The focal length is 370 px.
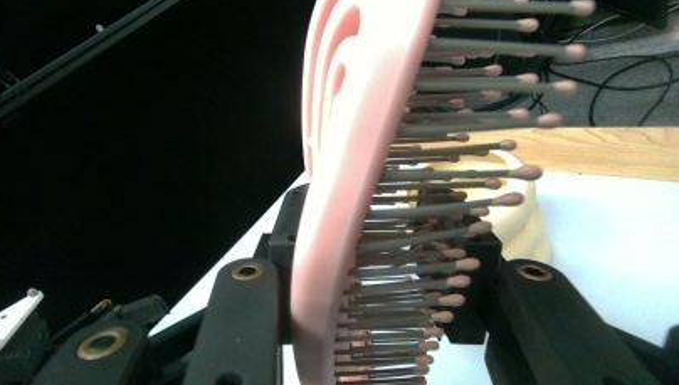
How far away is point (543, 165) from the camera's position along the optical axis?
0.399 m

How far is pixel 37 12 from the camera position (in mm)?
839

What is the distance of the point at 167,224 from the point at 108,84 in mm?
421

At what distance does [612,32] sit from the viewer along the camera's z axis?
5.192 feet

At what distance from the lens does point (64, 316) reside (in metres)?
0.964

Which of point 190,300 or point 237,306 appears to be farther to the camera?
point 190,300

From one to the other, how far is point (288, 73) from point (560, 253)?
1143 millimetres

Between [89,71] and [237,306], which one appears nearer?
[237,306]

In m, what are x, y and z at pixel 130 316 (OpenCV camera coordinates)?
(-0.203, 0.121, 0.348)

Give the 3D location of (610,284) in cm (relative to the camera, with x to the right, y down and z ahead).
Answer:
(19.6, 6.7, 26.6)

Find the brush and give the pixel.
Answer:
(347, 202)

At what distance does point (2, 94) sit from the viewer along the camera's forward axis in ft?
2.665

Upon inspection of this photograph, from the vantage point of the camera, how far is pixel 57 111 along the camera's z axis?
87.6 cm

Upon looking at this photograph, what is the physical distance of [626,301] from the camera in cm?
25.4

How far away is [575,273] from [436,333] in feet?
0.864

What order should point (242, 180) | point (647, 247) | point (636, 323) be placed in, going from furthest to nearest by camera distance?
point (242, 180), point (647, 247), point (636, 323)

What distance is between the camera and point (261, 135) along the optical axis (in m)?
1.263

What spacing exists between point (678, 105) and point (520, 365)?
1528 mm
